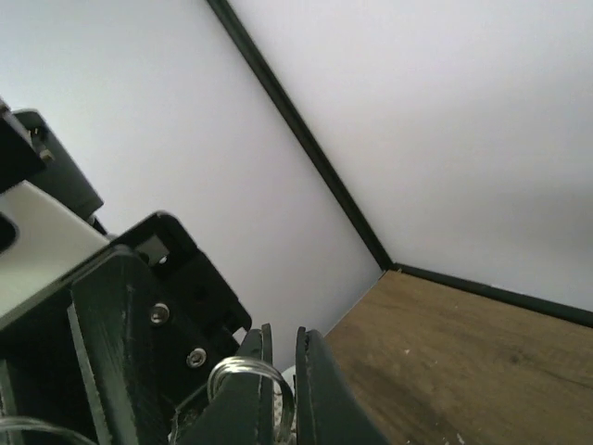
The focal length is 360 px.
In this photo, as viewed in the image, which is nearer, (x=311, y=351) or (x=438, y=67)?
(x=311, y=351)

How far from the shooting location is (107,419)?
0.242ft

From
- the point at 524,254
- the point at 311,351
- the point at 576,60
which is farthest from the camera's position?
the point at 524,254

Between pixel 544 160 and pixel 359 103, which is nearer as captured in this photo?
pixel 544 160

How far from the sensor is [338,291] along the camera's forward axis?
93.1cm

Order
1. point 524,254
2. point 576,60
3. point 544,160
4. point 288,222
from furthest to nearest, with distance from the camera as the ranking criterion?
point 288,222 > point 524,254 > point 544,160 > point 576,60

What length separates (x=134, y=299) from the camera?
0.100 m

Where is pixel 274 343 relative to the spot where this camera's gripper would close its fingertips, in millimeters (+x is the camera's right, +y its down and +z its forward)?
(-49, 255, 768)

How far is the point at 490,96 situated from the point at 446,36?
0.298ft

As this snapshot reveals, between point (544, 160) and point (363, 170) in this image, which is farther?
point (363, 170)

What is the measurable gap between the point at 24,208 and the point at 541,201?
55.9cm

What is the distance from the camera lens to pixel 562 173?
433 millimetres

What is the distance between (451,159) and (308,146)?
14.14 inches

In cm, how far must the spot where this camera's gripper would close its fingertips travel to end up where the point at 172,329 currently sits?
4.9

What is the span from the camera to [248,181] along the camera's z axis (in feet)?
2.642

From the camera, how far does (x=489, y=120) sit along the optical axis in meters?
0.460

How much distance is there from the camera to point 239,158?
79.2 centimetres

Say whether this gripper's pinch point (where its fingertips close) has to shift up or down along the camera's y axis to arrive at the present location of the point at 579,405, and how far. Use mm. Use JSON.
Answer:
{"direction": "down", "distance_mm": 193}

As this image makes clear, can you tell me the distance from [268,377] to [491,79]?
47.1cm

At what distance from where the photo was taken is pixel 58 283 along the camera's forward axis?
0.115m

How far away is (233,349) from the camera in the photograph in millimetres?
146

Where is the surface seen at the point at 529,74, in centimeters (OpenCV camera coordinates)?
(25.4, -16.0, 38.7)

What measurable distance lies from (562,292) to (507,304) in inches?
3.40

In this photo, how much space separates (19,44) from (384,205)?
0.737 m

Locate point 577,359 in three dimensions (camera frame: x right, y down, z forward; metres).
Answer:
(0.386, 0.187, 0.489)

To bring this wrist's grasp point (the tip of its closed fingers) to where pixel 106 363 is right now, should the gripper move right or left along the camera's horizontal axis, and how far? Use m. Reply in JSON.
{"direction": "left", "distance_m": 0.046}

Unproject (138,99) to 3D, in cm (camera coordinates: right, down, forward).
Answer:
(-30.1, -23.7, 69.3)
